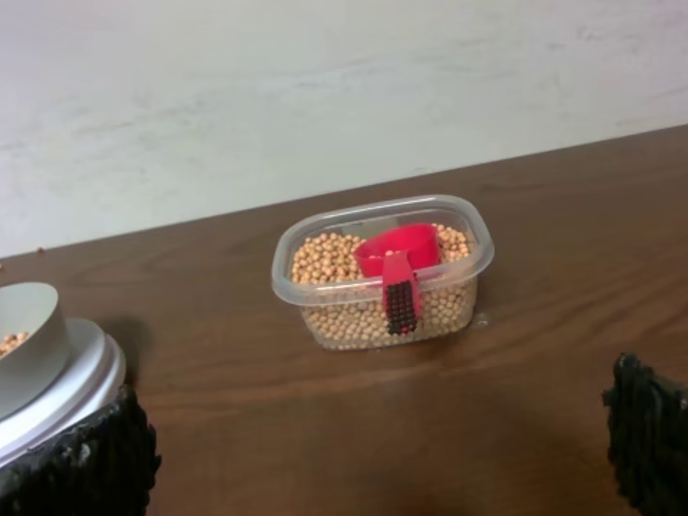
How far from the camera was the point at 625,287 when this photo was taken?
35.5cm

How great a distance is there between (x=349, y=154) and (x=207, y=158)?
0.179m

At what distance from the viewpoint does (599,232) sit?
1.391 ft

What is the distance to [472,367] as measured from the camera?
0.320m

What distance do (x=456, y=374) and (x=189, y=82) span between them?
445 mm

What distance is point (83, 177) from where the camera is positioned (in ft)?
1.972

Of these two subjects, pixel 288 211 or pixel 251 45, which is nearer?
pixel 251 45

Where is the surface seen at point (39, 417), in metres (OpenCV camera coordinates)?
(-0.201, 0.106, 0.314)

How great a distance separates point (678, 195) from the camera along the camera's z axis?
45.1cm

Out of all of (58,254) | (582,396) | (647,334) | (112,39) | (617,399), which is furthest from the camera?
(58,254)

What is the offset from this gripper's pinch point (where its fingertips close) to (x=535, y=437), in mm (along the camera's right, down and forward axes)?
(108, 71, 171)

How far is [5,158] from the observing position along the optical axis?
58.6 centimetres

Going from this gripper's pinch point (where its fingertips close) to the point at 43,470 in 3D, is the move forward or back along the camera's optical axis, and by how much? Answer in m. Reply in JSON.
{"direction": "back", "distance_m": 0.023}

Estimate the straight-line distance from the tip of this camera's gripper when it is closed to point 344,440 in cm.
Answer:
21.4

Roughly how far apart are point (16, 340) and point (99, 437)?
36.1 centimetres

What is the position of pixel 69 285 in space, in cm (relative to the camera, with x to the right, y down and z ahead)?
(-31.5, 3.2, 54.7)

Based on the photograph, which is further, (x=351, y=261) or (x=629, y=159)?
(x=629, y=159)

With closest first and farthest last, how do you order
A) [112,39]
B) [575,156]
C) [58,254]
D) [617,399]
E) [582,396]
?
[617,399] < [582,396] < [112,39] < [575,156] < [58,254]

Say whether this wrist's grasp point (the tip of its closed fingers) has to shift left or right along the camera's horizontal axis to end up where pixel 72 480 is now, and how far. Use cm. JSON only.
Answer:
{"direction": "left", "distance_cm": 4.8}

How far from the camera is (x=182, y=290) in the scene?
49.0cm

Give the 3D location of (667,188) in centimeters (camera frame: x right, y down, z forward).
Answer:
(33.8, -7.2, 46.6)

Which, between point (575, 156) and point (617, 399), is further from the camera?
point (575, 156)

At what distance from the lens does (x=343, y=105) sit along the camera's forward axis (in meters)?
0.564

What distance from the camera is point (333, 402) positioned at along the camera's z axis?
0.321m

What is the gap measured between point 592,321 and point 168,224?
1.735 ft

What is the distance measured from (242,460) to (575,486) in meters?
0.194

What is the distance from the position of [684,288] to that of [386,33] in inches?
15.56
